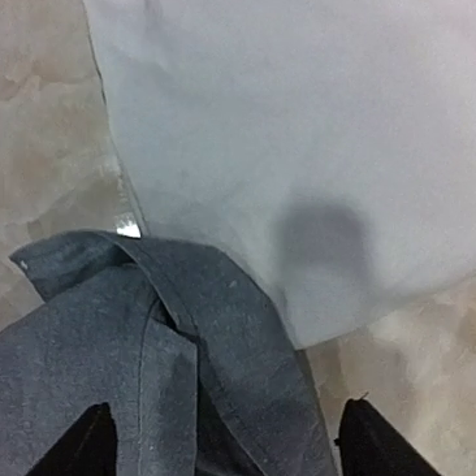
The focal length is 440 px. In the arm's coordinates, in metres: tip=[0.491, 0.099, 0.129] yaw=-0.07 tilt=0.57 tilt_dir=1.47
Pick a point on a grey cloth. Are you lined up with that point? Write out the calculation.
Grey cloth: at (156, 329)
Spot straight below the gripper: (223, 361)
Error right in the image: about -0.023 m
Error up in the image: about 0.014 m
Image right, in the arm's axes = (cos(yaw), sin(yaw)) = (cos(-0.07), sin(-0.07)) = (0.998, -0.070)
Image up, in the arm's axes = (-sin(yaw), cos(yaw)) = (0.070, 0.998)
Move = error right * image right + error up * image up = -0.023 * (0.998, -0.070) + 0.014 * (0.070, 0.998) = (-0.022, 0.016) m
Goal = tip + move = (0.491, 0.099) + (-0.022, 0.016) = (0.469, 0.115) m
Distance to move = sqrt((-0.022)^2 + 0.016^2) = 0.027 m
Lined up (within 0.02 m)? 0.027 >= 0.02, so no
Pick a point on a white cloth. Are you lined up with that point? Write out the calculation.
White cloth: at (358, 103)
Spot straight below the gripper: (223, 361)
Error right in the image: about 0.064 m
Error up in the image: about 0.107 m
Image right, in the arm's axes = (cos(yaw), sin(yaw)) = (cos(-0.07), sin(-0.07)) = (0.998, -0.070)
Image up, in the arm's axes = (-sin(yaw), cos(yaw)) = (0.070, 0.998)
Move = error right * image right + error up * image up = 0.064 * (0.998, -0.070) + 0.107 * (0.070, 0.998) = (0.071, 0.102) m
Goal = tip + move = (0.491, 0.099) + (0.071, 0.102) = (0.562, 0.201) m
Distance to move = sqrt(0.071^2 + 0.102^2) = 0.124 m
Lined up (within 0.02 m)? 0.124 >= 0.02, so no
